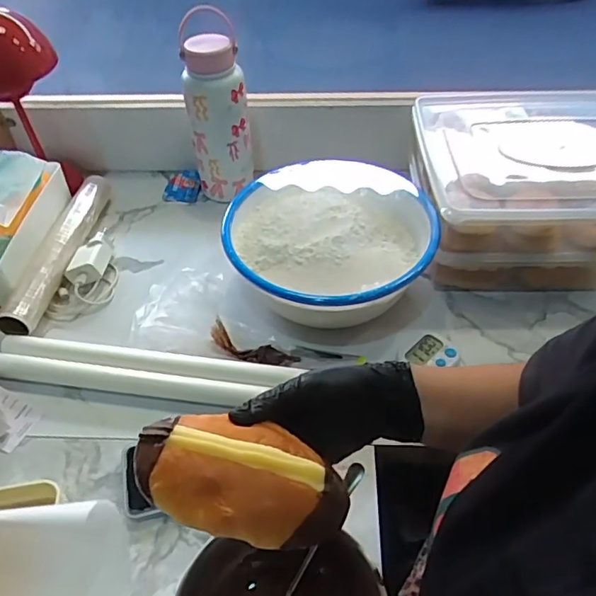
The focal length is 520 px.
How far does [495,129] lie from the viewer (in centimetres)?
75.6

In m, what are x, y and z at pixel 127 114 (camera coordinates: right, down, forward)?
(-0.266, -0.286, 0.816)

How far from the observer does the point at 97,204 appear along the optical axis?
2.555 ft

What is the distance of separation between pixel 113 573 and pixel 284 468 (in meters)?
0.222

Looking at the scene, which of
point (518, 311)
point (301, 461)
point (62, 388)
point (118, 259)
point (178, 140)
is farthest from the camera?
point (178, 140)

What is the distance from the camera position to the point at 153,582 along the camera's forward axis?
46.7cm

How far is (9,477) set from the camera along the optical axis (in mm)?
529

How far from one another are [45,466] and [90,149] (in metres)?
0.534

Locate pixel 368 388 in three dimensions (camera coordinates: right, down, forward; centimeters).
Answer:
(5.2, 6.7, 38.5)

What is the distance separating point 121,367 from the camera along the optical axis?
0.591 meters

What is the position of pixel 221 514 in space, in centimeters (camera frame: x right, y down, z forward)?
(-4.4, 12.6, 30.4)

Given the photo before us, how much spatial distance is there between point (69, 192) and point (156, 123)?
0.172 meters

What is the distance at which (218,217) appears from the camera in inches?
31.84

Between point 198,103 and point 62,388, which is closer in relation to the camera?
point 62,388

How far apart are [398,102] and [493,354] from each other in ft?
1.346

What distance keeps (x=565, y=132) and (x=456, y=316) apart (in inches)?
13.81

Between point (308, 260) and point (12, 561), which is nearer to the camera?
point (12, 561)

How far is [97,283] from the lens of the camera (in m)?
0.701

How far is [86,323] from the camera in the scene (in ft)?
2.159

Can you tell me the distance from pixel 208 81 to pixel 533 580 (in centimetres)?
65.5

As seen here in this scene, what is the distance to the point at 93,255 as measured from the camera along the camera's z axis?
0.694m

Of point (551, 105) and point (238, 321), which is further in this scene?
point (551, 105)

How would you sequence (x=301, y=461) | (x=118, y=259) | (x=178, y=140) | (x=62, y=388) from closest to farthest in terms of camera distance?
(x=301, y=461) < (x=62, y=388) < (x=118, y=259) < (x=178, y=140)
